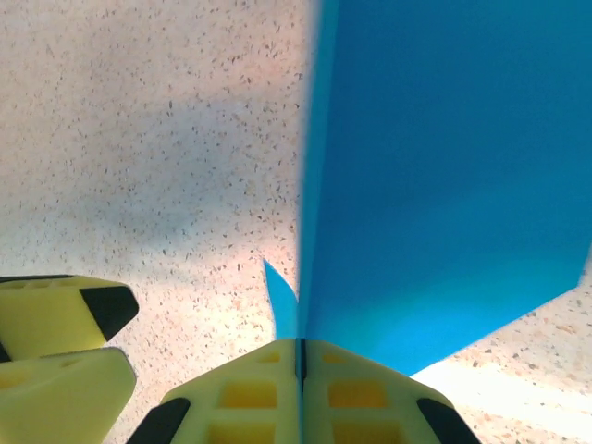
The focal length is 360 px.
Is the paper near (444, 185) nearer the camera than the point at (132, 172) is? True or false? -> true
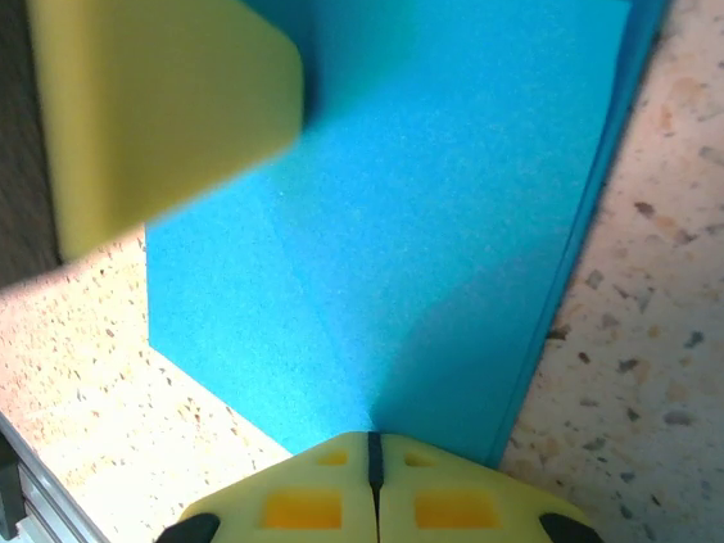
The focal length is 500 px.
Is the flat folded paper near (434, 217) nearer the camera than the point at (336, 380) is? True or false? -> true
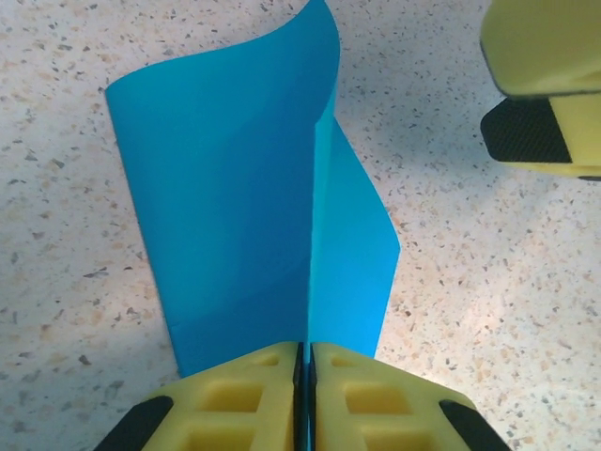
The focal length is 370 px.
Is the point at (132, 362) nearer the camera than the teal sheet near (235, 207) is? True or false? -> true
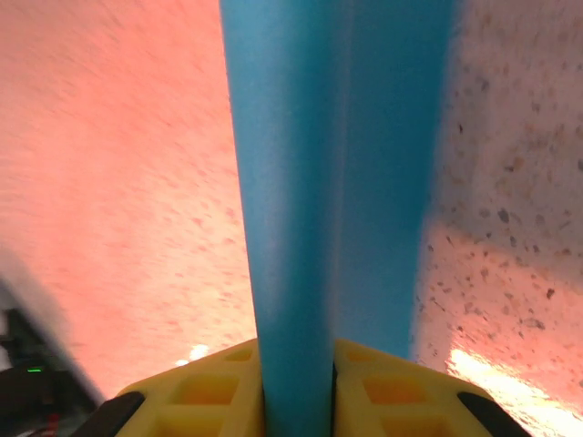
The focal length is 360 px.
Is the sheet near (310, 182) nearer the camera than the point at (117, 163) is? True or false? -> true
